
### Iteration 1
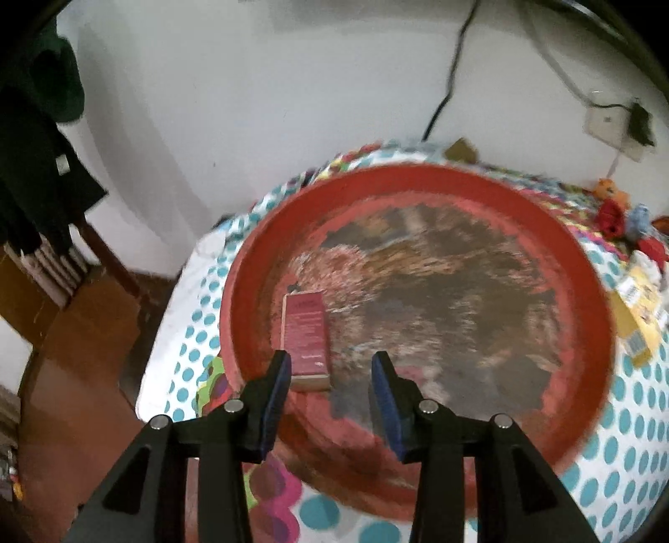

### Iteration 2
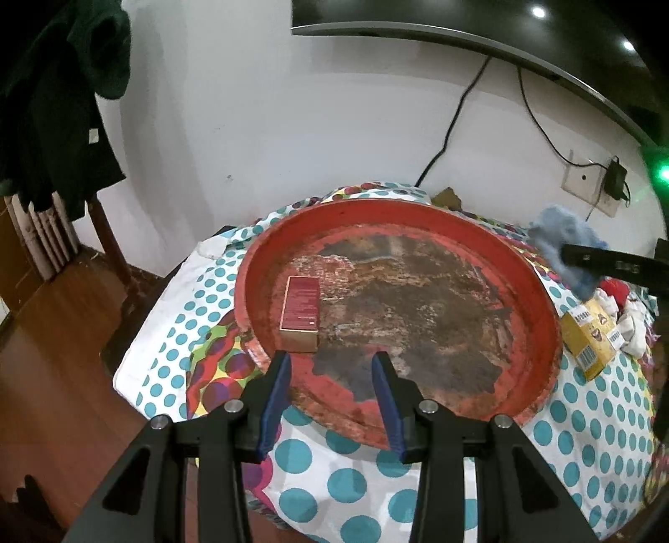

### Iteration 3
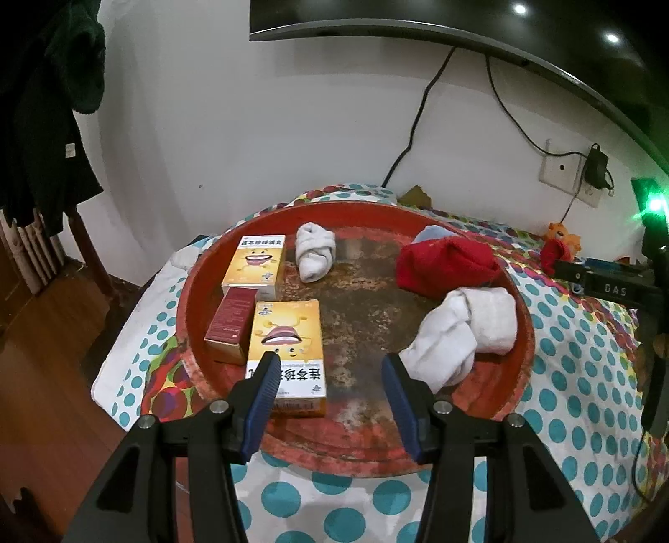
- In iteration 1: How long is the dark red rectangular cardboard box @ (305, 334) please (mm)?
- Estimated 67 millimeters.
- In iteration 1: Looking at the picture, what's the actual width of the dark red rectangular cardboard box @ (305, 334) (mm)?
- Just about 31 millimeters.
